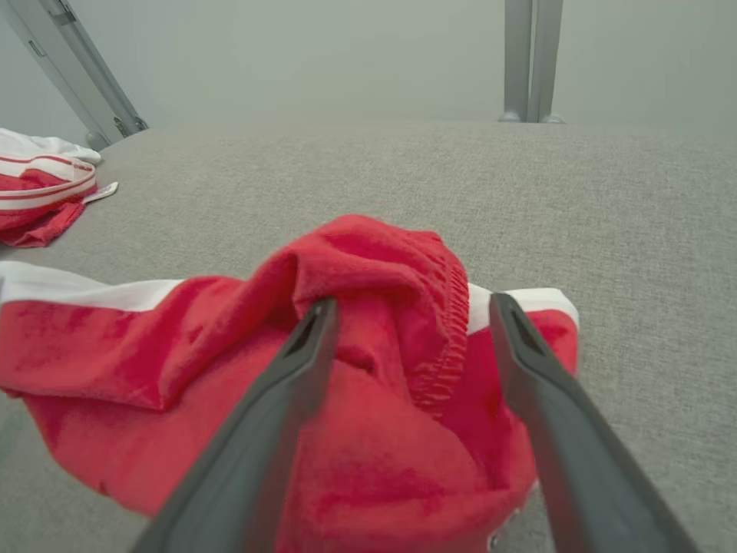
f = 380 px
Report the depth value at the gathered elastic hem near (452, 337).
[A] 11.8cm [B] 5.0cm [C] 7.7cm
[A] 11.8cm
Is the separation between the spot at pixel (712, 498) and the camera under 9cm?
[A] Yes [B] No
[B] No
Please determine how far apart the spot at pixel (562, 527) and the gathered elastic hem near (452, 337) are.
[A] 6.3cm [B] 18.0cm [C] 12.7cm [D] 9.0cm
[A] 6.3cm
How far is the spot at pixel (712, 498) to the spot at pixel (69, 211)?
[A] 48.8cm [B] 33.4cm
[A] 48.8cm
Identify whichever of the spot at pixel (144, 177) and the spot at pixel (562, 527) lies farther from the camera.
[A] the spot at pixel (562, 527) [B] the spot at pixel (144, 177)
[B] the spot at pixel (144, 177)
